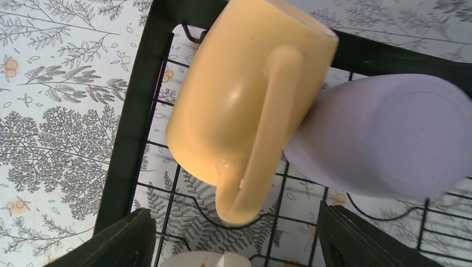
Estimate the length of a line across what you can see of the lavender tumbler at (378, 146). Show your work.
Physical size ≈ 5.7 cm
Opposite edges: (378, 76), (378, 197)
Apparent size = 197 - 76 = 121 px
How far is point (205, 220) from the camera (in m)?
0.225
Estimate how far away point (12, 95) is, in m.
0.223
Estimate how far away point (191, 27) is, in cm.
22.9
